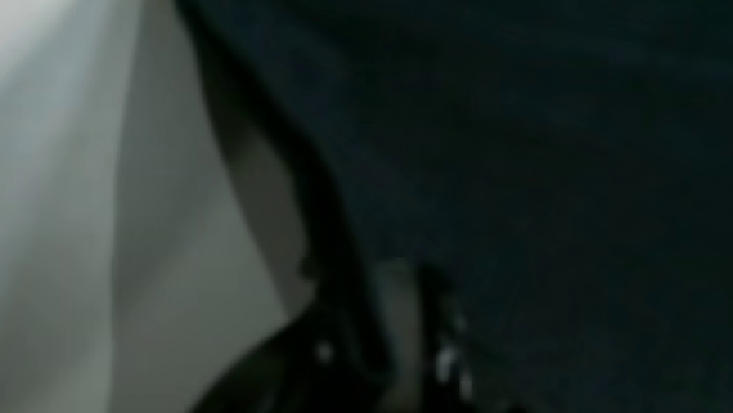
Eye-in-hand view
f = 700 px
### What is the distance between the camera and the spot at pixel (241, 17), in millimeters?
~187 mm

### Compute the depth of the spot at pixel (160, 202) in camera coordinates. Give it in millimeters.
~175 mm

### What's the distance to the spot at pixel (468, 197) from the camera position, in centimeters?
~17.3 cm

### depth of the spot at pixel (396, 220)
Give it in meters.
~0.168 m

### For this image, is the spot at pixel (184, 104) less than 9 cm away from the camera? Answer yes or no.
No

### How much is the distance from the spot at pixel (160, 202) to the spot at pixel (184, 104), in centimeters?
~2.6 cm

